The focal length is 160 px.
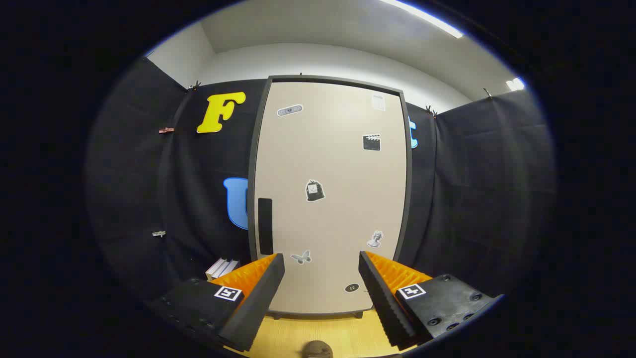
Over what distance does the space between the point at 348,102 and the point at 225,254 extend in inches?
38.57

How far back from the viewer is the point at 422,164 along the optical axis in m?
0.933

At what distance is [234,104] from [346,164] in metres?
0.791

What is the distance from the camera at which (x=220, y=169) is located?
72.8 cm

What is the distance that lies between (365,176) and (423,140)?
88.1 cm

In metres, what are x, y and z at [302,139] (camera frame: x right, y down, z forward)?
(-0.044, -0.123, 0.365)

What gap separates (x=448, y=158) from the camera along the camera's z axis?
809 millimetres

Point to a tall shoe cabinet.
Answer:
(333, 149)

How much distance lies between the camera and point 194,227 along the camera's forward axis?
2.202 feet

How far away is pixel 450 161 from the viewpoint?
79.8cm

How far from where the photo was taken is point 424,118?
92.3cm

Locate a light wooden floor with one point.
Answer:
[323, 335]

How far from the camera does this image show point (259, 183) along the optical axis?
360mm

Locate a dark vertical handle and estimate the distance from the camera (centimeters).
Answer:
(265, 226), 36.7 centimeters

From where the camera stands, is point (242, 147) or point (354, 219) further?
point (242, 147)

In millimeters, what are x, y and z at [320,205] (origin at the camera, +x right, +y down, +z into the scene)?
(-2, 52, 375)

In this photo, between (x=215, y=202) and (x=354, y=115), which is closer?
(x=354, y=115)

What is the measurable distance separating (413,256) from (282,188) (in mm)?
1117

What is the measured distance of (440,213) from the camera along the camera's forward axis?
0.844 meters

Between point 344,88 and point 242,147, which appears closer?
point 344,88
